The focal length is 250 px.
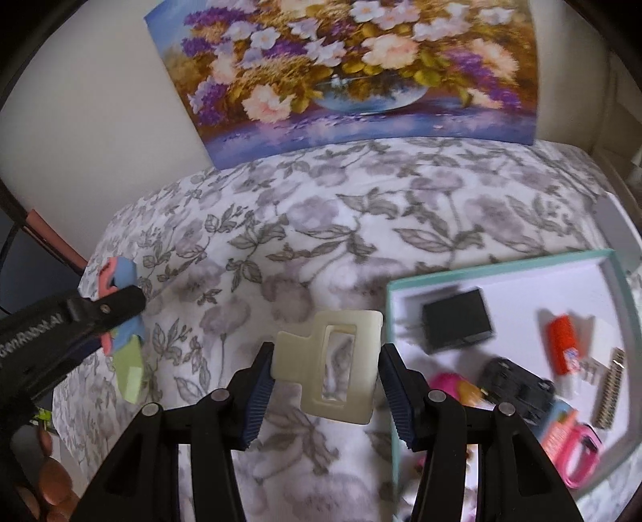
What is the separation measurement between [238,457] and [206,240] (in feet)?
0.921

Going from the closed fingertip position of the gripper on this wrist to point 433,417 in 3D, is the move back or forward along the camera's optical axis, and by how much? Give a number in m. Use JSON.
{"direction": "back", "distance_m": 0.060}

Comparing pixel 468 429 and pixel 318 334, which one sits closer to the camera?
pixel 468 429

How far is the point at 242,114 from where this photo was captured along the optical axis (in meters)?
0.322

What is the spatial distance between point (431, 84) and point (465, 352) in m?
0.346

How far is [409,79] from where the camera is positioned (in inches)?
9.55

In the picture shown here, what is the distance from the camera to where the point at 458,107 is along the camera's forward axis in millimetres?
256

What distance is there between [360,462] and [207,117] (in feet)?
1.698

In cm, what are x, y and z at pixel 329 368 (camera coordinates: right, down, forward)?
(0.4, 7.2, 19.9)

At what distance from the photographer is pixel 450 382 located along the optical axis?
134 millimetres

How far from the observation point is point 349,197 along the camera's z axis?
27.2cm

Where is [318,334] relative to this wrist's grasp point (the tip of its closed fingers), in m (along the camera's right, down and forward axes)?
(-0.004, -0.013, -0.018)

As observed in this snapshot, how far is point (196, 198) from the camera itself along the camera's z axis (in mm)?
391

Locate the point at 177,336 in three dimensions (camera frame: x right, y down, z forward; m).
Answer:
(-0.181, 0.065, 0.258)

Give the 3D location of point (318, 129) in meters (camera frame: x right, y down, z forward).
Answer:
(-0.011, -0.242, 0.335)

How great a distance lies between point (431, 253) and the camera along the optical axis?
22.2 cm

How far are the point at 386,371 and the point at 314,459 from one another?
0.130m

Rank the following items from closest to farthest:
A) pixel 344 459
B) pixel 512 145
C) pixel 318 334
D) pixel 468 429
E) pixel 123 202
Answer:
pixel 468 429 → pixel 318 334 → pixel 344 459 → pixel 512 145 → pixel 123 202

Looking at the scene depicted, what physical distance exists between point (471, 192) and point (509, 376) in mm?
210

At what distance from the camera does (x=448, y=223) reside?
232 mm

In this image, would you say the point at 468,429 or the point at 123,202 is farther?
the point at 123,202

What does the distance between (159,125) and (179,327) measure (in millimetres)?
446

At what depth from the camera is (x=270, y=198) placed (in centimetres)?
32.3

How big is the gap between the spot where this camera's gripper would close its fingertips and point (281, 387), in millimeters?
99

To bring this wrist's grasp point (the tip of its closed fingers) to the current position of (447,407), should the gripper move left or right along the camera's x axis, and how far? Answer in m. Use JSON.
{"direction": "right", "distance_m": 0.040}

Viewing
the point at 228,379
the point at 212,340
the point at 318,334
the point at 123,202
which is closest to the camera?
the point at 318,334

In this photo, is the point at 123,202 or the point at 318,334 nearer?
the point at 318,334
